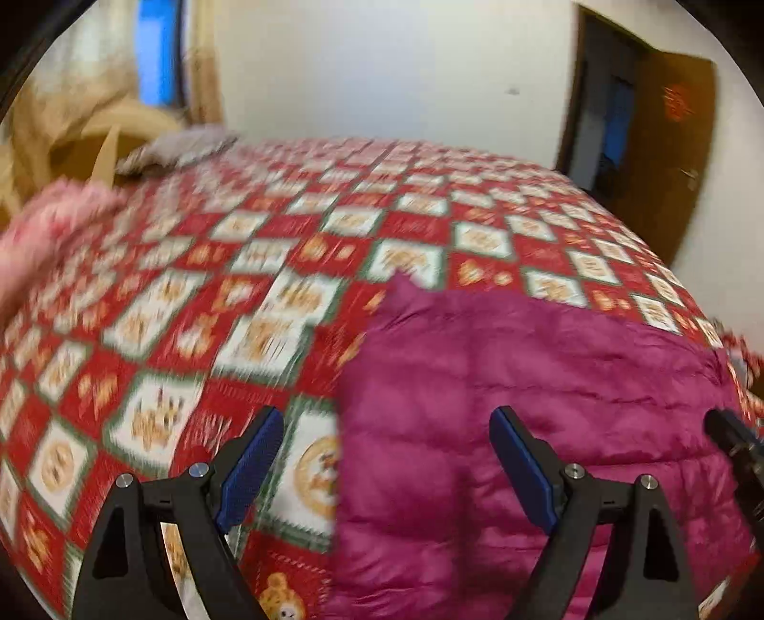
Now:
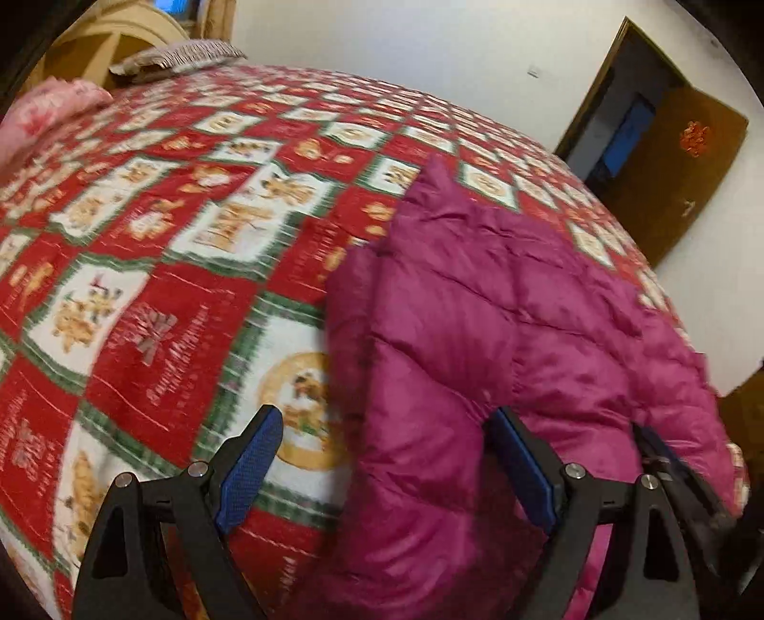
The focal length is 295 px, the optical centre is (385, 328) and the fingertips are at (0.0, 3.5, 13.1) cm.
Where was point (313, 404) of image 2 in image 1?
[335, 474]
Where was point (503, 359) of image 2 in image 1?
[457, 420]
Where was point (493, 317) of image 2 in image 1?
[450, 389]
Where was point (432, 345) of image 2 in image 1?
[395, 421]
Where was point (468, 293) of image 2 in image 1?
[427, 374]
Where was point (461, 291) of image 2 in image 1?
[422, 374]
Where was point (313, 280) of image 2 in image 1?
[328, 381]
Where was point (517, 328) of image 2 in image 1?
[471, 393]
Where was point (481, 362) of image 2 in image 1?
[438, 426]
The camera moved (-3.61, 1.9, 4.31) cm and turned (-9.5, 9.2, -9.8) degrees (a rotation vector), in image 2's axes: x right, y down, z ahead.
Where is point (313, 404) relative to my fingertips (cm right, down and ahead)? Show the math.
Match in image 1: (335, 474)
Lens distortion: too large to triangulate
Estimated depth ≈ 11.4 cm
Right of the camera ≈ -2.9 cm
Down from the camera ≈ 3.1 cm
From the fingertips = (right, down, depth) - fingertips = (-2.9, 3.1, 11.4) - (0.0, 3.5, 13.1) = (-2.9, -0.4, -1.7) cm
Between the fingers? maybe
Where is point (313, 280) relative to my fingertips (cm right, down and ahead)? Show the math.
Match in image 1: (328, 381)
Lens distortion: small
With the camera's turn undone = (328, 381) rotated by (9.5, -9.2, 9.8) degrees = (274, 318)
Shift in x = 274 - 313 = -39 px
Pixels from centre = 274 - 385 = -111 px
Depth = (focal length × move right - pixels from centre × move ahead) / shift = (295 × (-3.61) - (-111) × 4.31) / (-39) = (-1064.95 - (-478.41)) / (-39) = -586.54 / (-39) = 15.0 cm
Right of the camera ≈ -3.8 cm
Down from the camera ≈ -2.5 cm
From the fingertips = (right, down, depth) - fingertips = (-3.8, -2.5, 15.0) - (0.0, 3.5, 13.1) = (-3.8, -6.0, 1.9) cm
Between the fingers? no
